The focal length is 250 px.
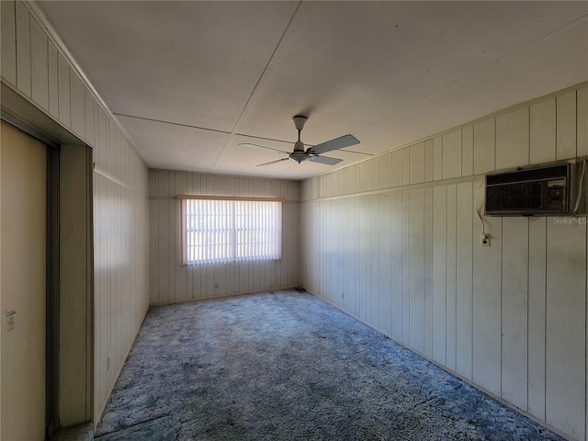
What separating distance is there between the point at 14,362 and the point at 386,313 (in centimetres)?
356

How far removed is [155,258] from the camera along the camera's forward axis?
187 inches

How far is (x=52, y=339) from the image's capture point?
5.71 feet

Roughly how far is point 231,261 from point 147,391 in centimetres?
307

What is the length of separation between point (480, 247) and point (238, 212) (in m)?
4.22

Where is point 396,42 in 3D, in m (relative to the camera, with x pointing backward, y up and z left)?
(-1.33, 0.94, -0.54)

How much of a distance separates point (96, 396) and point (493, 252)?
11.5 feet

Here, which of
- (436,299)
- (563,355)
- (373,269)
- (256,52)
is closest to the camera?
(256,52)

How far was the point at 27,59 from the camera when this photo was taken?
113 centimetres

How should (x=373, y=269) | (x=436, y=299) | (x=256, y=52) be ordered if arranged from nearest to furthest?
1. (x=256, y=52)
2. (x=436, y=299)
3. (x=373, y=269)

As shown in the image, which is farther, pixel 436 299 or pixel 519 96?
pixel 436 299

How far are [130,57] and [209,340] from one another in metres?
3.17

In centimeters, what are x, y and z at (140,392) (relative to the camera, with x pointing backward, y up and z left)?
(-231, -159, 142)

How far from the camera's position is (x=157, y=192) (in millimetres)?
4758

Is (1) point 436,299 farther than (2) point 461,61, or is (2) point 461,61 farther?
(1) point 436,299

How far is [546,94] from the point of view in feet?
6.11

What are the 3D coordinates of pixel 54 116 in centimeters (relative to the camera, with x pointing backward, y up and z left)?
(-137, 57, 131)

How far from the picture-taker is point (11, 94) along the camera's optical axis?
1086mm

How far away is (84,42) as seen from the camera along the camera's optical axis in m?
1.33

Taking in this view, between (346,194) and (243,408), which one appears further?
(346,194)

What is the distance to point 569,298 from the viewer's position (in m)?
1.83

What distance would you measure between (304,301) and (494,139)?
12.8 ft

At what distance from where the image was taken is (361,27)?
1216 mm
